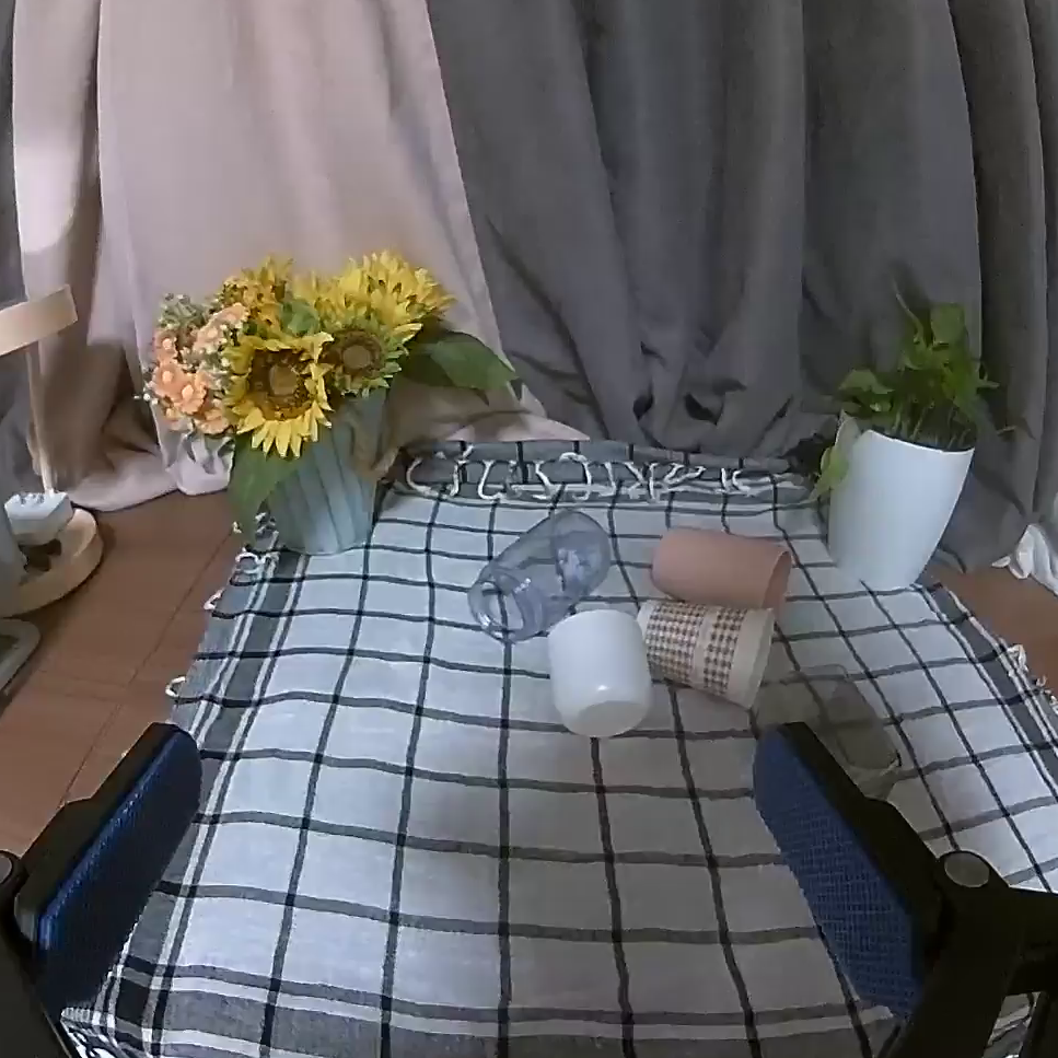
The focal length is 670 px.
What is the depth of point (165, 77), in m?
0.491
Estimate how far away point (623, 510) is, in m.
0.693
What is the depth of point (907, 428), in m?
0.502
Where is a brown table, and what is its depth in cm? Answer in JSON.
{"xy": [69, 704], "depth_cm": 45.0}
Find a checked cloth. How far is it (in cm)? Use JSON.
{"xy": [441, 890], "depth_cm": 33.2}
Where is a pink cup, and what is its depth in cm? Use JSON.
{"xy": [719, 567], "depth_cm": 50.6}
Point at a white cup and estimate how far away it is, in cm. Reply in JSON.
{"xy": [599, 673], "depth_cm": 40.8}
